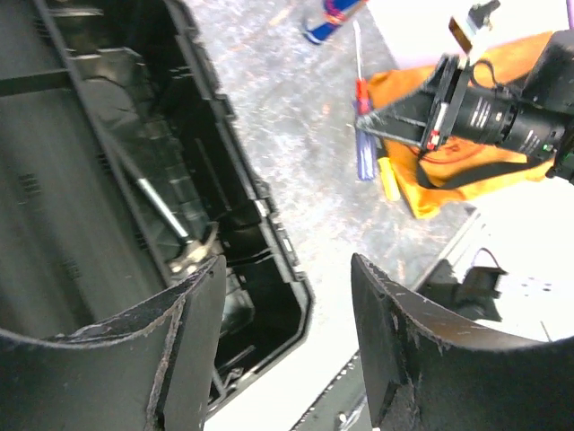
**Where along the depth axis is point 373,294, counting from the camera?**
The image puts point 373,294 at a depth of 10.7 cm.

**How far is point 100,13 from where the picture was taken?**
In this image, the depth of point 100,13 is roughly 36.4 cm.

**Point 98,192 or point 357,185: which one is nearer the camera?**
Between point 98,192 and point 357,185, the one more in the foreground is point 98,192.

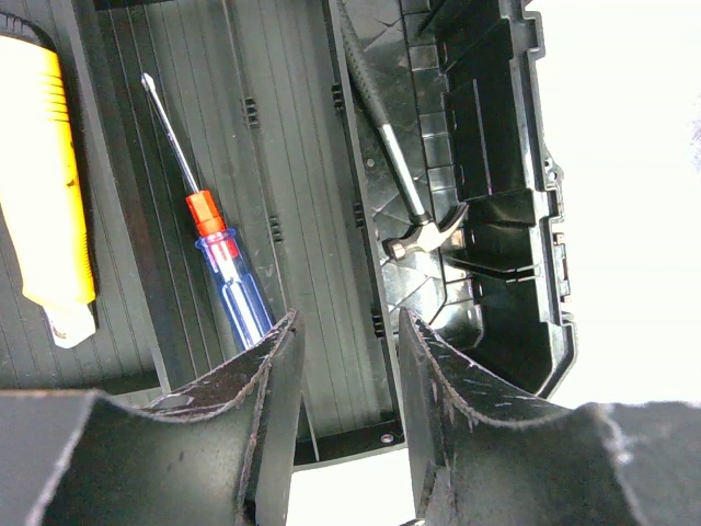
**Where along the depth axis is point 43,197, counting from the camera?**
The image puts point 43,197 at a depth of 17.8 cm.

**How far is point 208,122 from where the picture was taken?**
In this image, the depth of point 208,122 is roughly 24.5 cm.

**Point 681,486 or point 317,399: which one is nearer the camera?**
Between point 681,486 and point 317,399, the one more in the foreground is point 681,486.

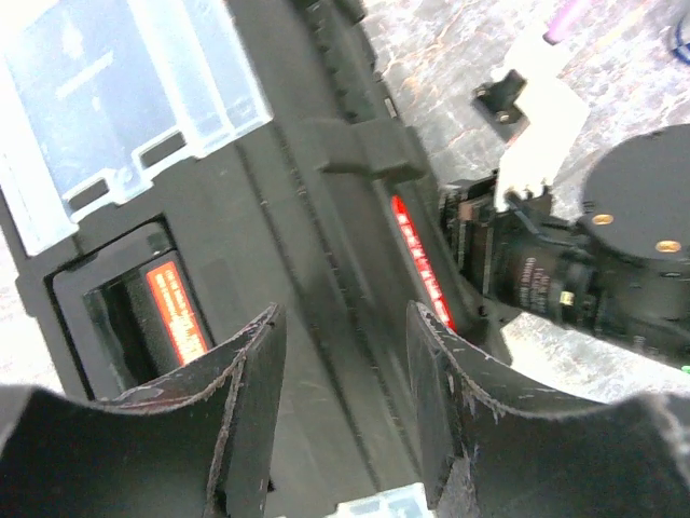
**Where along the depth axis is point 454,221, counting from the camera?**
The image puts point 454,221 at a depth of 24.4 cm.

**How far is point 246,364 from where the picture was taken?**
In this image, the depth of point 246,364 is roughly 9.4 cm.

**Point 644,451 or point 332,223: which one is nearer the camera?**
Between point 644,451 and point 332,223, the one more in the foreground is point 644,451.

